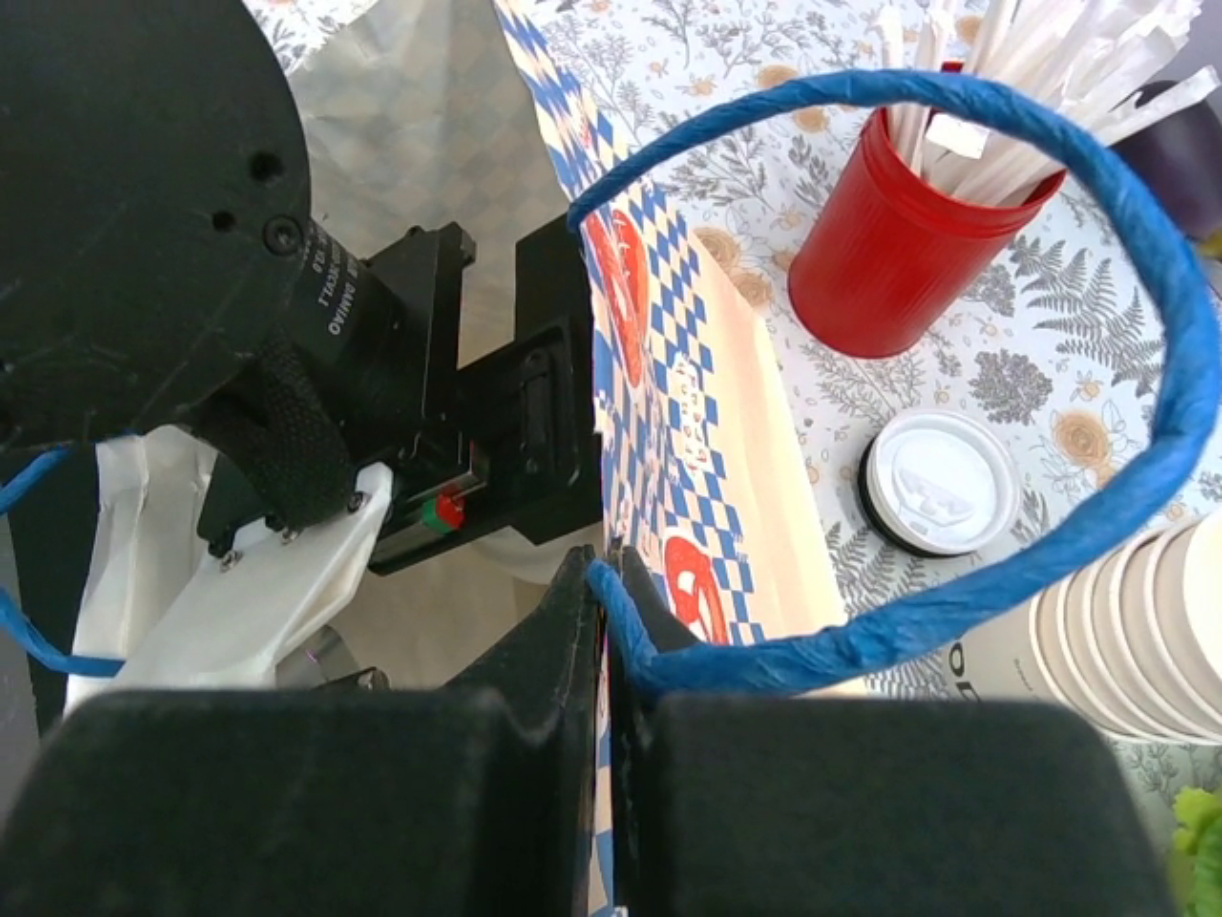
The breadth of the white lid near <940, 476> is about nine centimetres.
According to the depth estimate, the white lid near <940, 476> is forty-six centimetres from the camera.
